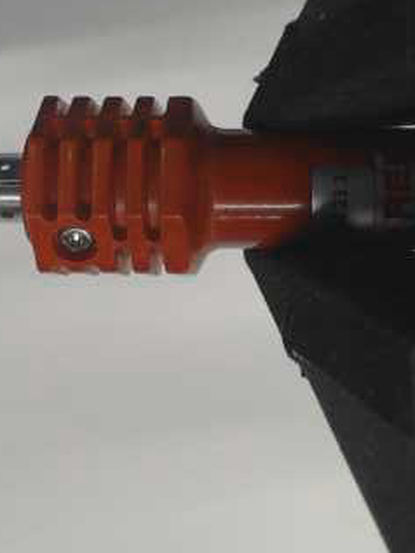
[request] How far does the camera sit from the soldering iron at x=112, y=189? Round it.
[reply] 15 centimetres
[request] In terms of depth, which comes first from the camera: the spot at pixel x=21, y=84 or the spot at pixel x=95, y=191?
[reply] the spot at pixel x=95, y=191
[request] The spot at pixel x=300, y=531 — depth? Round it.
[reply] 22 centimetres
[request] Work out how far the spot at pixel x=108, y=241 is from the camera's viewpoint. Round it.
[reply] 15 centimetres
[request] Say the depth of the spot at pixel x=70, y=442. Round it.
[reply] 22 centimetres
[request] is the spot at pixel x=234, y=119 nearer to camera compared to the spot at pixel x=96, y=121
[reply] no
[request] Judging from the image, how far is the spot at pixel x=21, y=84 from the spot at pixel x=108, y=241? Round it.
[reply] 7 centimetres
